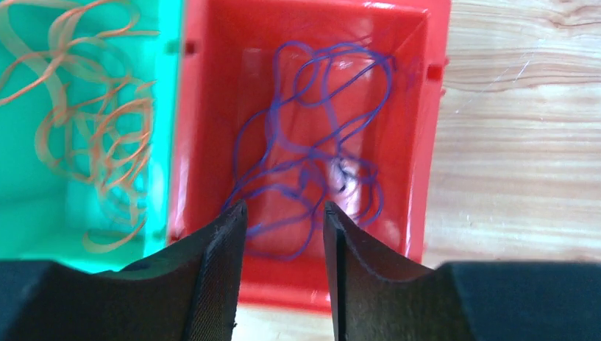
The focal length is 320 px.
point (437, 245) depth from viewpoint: 22 cm
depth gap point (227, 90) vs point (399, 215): 3 cm
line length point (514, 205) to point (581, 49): 11 cm
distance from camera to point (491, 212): 22 cm
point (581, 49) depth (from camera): 21 cm
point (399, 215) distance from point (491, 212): 11 cm
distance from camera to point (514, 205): 22 cm
